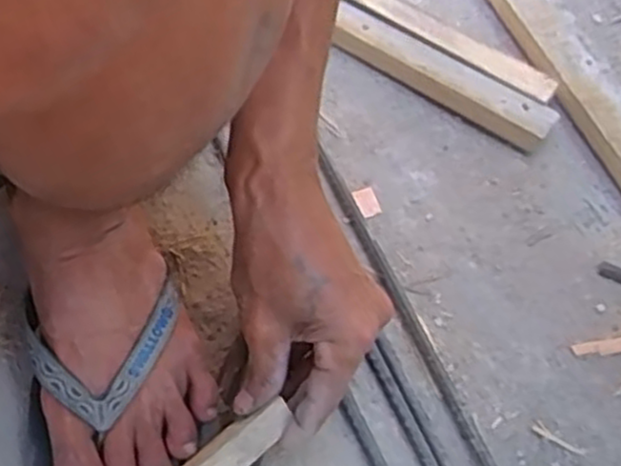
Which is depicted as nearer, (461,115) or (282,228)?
(282,228)

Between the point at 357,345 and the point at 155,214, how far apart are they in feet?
0.742

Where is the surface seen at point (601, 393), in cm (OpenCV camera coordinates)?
(19.3, 10.8, 51.6)

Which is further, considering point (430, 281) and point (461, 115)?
point (461, 115)

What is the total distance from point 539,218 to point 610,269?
0.201 ft

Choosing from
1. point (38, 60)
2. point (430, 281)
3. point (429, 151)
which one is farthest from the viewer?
point (429, 151)

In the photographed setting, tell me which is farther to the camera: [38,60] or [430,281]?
[430,281]

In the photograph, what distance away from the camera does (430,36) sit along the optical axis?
2.088ft

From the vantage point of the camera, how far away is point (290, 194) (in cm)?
40.1

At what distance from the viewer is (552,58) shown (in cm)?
65.3

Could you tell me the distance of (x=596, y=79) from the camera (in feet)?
2.096

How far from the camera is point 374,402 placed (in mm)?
491

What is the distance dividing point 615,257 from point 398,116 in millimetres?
200

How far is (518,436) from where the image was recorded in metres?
0.493

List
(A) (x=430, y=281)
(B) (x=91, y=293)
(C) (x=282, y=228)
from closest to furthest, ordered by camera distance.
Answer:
(C) (x=282, y=228), (B) (x=91, y=293), (A) (x=430, y=281)

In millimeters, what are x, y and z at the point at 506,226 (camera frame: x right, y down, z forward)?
(145, -4, 578)

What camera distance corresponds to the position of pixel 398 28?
64.5 centimetres

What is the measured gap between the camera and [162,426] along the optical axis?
439mm

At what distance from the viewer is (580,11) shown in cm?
70.6

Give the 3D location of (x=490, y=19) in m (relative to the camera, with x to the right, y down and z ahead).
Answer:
(0.159, -0.190, 0.698)

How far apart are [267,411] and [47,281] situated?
154mm

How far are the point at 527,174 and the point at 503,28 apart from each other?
157mm

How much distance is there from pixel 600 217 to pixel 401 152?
15.7 cm
